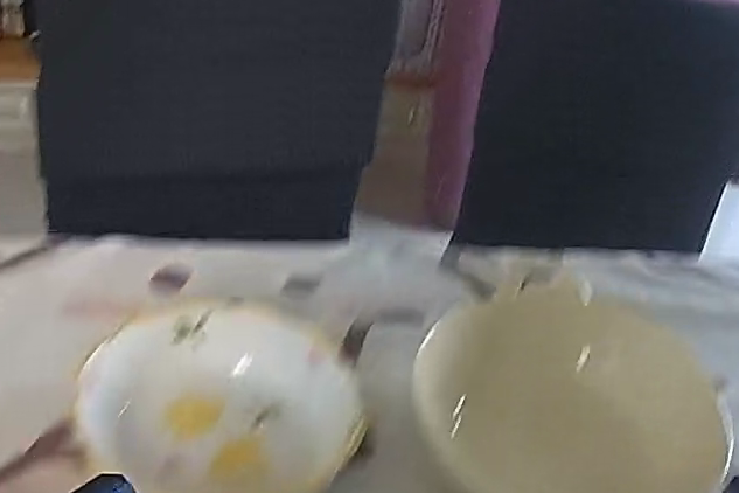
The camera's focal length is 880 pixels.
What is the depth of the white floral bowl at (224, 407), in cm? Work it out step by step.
Physical span ≈ 15.4 cm
Edge pixels: (73, 403), (366, 418)
Span in pixels = √((366 − 73)² + (418 − 403)²) = 293 px
Depth = focal length × physical span ÷ span in pixels = 880 × 15.4 ÷ 293 = 46.3 cm
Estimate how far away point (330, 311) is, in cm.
57.7
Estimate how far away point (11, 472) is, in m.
0.421
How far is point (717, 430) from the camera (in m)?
0.471
